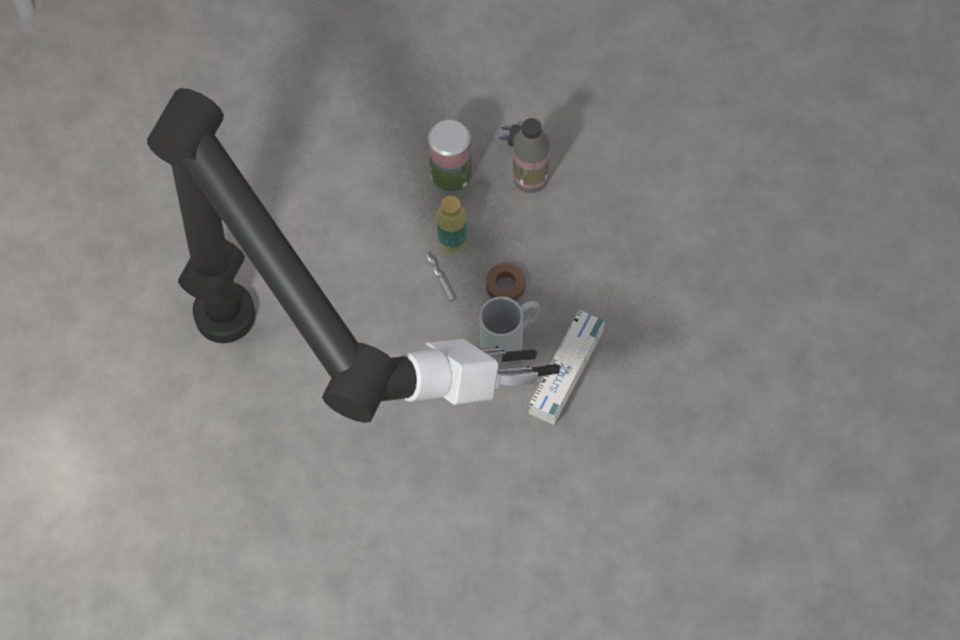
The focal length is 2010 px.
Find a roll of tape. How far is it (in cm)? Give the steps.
Location: (505, 272)
Edges: (486, 282), (524, 282)
Apparent span = 524 - 486 = 38 px
Physical span ≈ 5.9 cm
Distance = focal length * physical span / apparent span = 2010 * 5.9 / 38 = 312.1 cm
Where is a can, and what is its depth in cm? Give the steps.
Location: (450, 155)
Edges: (429, 155), (470, 154)
Apparent span = sqrt((470 - 429)^2 + (155 - 154)^2) = 41 px
Physical span ≈ 6.4 cm
Distance = focal length * physical span / apparent span = 2010 * 6.4 / 41 = 313.8 cm
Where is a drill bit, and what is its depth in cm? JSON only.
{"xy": [441, 278], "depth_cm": 315.0}
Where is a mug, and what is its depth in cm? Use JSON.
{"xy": [504, 323], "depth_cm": 311.0}
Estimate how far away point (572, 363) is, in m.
3.054
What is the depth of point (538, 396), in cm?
303.1
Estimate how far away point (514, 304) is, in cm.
303.2
